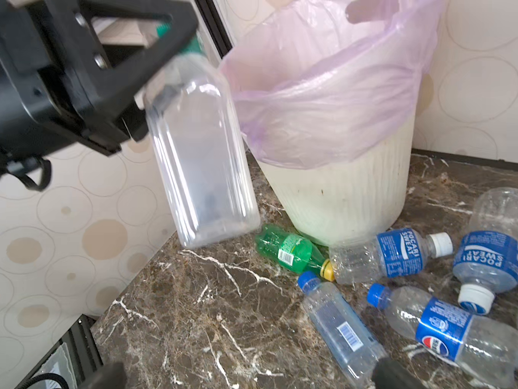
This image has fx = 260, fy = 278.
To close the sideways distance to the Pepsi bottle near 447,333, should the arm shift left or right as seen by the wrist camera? Right.
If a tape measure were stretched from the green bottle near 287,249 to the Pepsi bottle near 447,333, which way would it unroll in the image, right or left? Right.
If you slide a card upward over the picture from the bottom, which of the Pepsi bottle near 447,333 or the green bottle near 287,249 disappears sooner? The Pepsi bottle.
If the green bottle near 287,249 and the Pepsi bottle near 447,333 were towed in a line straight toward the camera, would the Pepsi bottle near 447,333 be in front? Yes.
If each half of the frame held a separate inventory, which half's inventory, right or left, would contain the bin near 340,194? Right.
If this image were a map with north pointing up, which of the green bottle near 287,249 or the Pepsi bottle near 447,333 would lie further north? The green bottle.
